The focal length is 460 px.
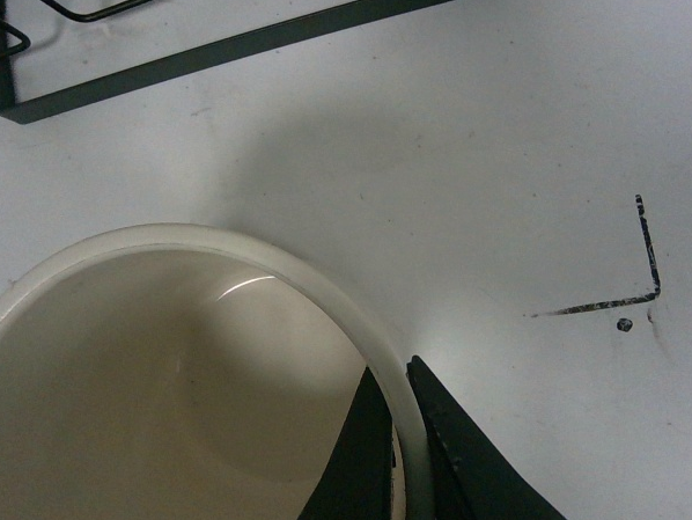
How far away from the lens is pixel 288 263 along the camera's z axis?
7.8 centimetres

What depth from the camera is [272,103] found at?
18.6cm

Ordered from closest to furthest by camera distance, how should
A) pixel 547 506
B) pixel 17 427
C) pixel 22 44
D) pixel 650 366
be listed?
pixel 547 506
pixel 17 427
pixel 650 366
pixel 22 44

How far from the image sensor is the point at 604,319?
160 millimetres

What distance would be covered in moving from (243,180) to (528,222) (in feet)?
0.36

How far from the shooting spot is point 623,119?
6.42 inches

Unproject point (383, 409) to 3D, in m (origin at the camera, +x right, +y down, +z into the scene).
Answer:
(0.006, 0.026, 0.079)

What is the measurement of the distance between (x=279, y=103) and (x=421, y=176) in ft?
0.21

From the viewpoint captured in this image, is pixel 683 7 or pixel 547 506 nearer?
pixel 547 506

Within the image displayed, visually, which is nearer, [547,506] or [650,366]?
[547,506]

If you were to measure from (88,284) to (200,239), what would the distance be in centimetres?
3.3

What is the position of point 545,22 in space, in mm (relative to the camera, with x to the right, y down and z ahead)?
(74, -88, 170)

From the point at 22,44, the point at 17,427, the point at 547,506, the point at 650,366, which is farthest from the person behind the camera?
the point at 22,44

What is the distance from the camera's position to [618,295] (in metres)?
0.16

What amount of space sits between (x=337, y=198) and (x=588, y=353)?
106mm

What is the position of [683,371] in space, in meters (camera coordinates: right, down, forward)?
(0.113, 0.037, 0.155)

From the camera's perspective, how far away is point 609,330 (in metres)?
0.16

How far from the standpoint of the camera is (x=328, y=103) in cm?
18.2

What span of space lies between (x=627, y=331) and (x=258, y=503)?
13.6 cm

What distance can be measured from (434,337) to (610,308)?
0.200 feet

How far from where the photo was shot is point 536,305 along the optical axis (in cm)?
16.4

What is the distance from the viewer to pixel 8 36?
0.20 meters

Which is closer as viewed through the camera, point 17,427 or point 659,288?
point 17,427
